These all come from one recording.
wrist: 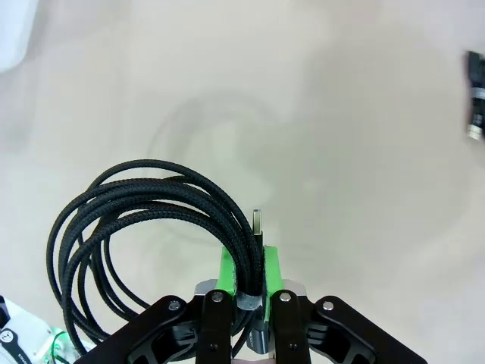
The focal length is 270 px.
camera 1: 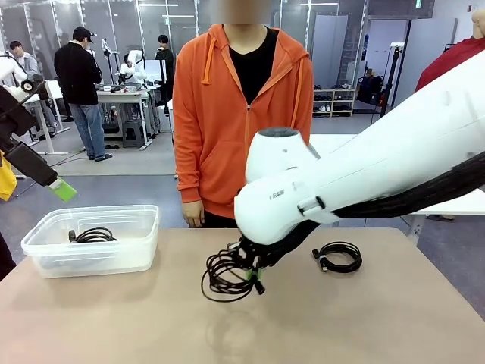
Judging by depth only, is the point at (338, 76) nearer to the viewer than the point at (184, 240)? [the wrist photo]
yes

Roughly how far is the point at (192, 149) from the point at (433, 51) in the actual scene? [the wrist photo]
About 24.9 cm.

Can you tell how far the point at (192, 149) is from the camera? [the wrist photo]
23.6 cm, roughly.

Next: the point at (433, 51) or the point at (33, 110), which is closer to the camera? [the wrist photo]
The point at (433, 51) is closer.

